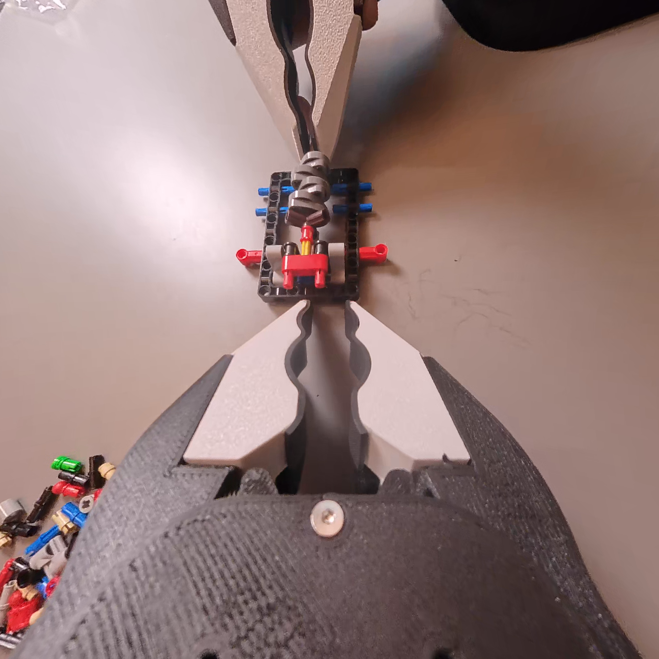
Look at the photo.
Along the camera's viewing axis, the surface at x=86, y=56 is 23.9 cm out.
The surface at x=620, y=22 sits 19.4 cm from the camera.
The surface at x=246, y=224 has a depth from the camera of 17.9 cm.
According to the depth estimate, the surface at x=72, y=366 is 16.2 cm from the camera.
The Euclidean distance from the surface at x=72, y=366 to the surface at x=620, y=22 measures 42.8 cm.
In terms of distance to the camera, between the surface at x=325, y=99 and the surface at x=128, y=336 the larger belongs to the surface at x=128, y=336.
